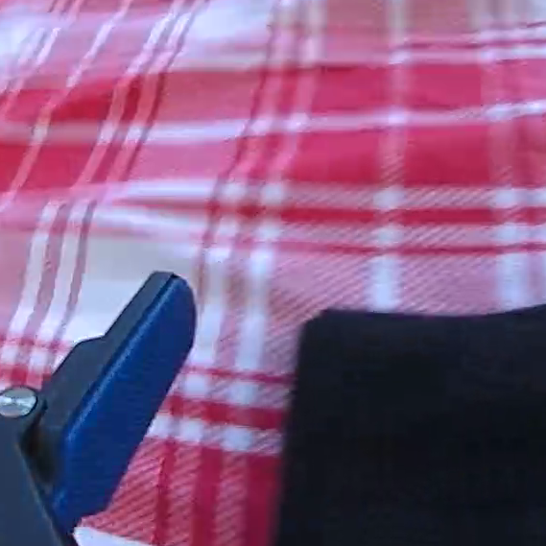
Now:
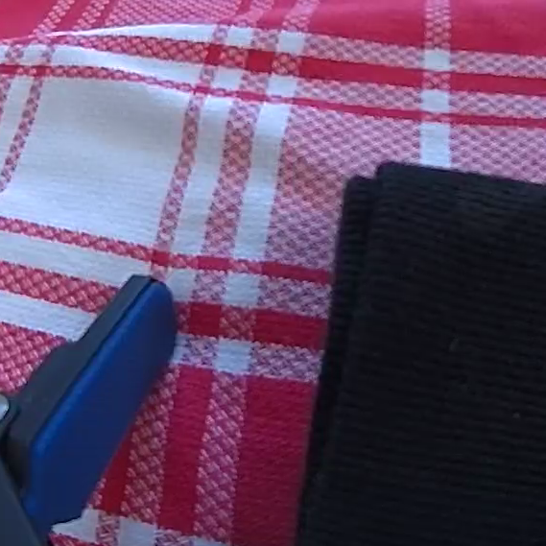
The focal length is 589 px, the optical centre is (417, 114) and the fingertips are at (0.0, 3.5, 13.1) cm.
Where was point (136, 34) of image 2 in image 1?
[155, 191]
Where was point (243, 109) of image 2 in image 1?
[238, 257]
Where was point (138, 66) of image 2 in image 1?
[159, 219]
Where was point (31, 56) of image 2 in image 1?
[76, 214]
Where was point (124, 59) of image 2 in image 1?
[147, 214]
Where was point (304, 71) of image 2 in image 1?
[284, 218]
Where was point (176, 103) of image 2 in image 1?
[189, 252]
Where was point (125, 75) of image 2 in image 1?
[149, 228]
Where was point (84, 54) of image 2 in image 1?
[117, 212]
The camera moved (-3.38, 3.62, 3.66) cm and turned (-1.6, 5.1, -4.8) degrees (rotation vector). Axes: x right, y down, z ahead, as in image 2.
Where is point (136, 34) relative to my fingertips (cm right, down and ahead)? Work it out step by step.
Same point in image 1: (155, 191)
Lens distortion: too large to triangulate
Estimated depth ≈ 15.1 cm
Right of the camera ≈ -7.9 cm
Down from the camera ≈ -2.3 cm
Offset = (right, down, depth) − fingertips = (-7.9, -2.3, 15.1) − (0.0, 3.5, 13.1) = (-7.9, -5.8, 2.0) cm
Is that point where the fingertips would close? no
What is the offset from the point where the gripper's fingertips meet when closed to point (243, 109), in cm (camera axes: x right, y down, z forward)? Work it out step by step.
Same point in image 1: (238, 257)
Lens distortion: large, but it has little effect on this depth
Without the rotation = (238, 257) rotated by (1.6, -5.1, 4.8) degrees = (169, 226)
Shift in y = 226 − 109 = 117 px
Pixels from centre = 226 − 114 = 112 px
Depth = (focal length × move down − pixels from centre × move ahead) ÷ shift = (589 × 3.62 − 112 × 3.66) ÷ 117 = (2132.18 − 409.92) ÷ 117 = 1722.26 ÷ 117 = 14.7 cm
Right of the camera ≈ -4.5 cm
Down from the camera ≈ -0.1 cm
Offset = (right, down, depth) − fingertips = (-4.5, -0.1, 14.7) − (0.0, 3.5, 13.1) = (-4.5, -3.6, 1.6) cm
Is that point where the fingertips would close? no
